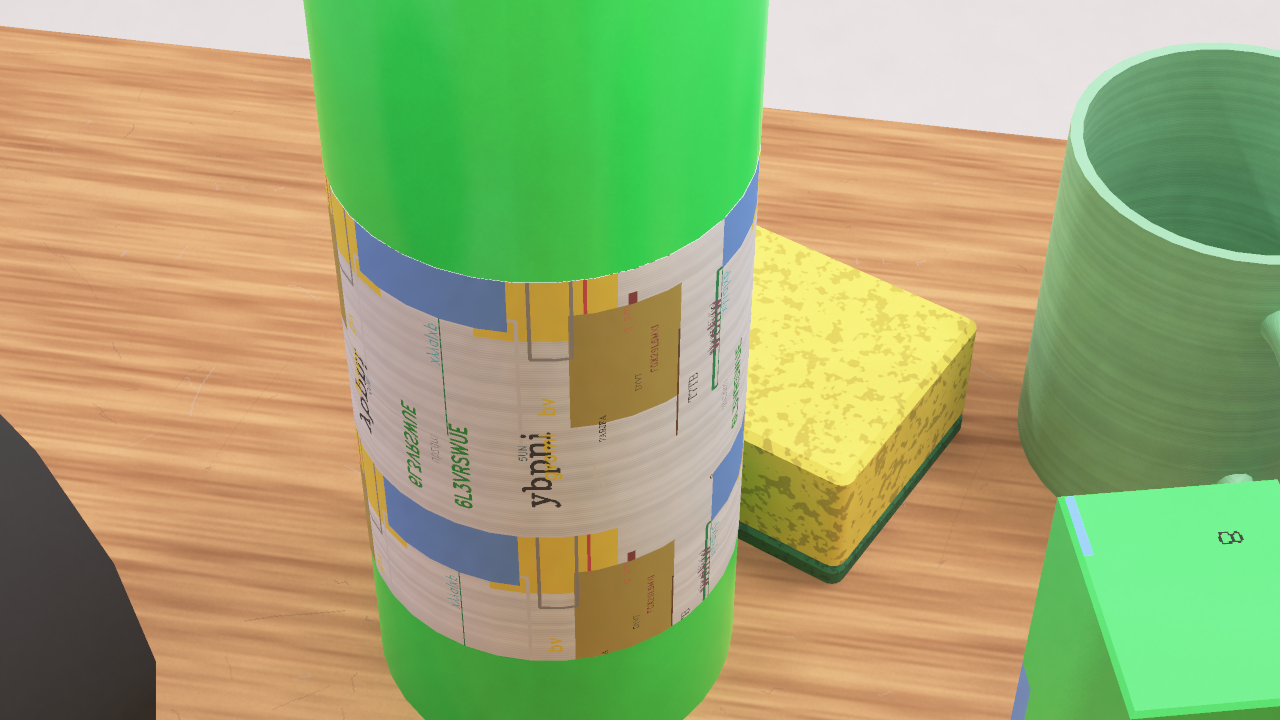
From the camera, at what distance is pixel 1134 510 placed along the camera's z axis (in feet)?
1.121

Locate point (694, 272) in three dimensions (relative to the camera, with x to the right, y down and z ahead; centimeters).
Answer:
(1.1, -1.7, 42.4)

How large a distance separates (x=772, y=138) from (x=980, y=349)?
0.108 meters

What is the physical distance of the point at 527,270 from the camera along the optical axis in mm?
407

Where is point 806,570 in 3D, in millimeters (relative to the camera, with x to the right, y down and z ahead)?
(42, 54, 559)

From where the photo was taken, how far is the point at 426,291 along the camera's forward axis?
418mm

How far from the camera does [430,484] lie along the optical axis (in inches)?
18.09

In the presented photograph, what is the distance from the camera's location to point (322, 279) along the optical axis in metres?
0.638

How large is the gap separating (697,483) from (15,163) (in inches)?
11.86

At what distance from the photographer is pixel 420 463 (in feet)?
1.497

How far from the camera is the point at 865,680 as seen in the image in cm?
53.7

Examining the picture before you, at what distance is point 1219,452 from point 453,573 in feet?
0.641

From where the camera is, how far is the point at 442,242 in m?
0.407

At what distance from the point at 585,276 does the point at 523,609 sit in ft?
0.325

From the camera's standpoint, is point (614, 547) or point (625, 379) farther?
point (614, 547)

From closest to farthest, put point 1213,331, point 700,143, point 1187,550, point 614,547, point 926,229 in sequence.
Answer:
point 1187,550
point 700,143
point 614,547
point 1213,331
point 926,229

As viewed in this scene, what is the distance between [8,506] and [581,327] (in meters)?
0.122

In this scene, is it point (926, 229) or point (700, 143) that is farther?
point (926, 229)

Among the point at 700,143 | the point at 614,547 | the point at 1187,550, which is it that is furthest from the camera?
the point at 614,547

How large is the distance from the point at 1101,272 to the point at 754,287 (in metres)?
0.096

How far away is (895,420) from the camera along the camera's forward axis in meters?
0.545

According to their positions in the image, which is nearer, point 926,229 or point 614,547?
point 614,547

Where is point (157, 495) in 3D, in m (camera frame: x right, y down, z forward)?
(-0.127, 0.036, 0.578)
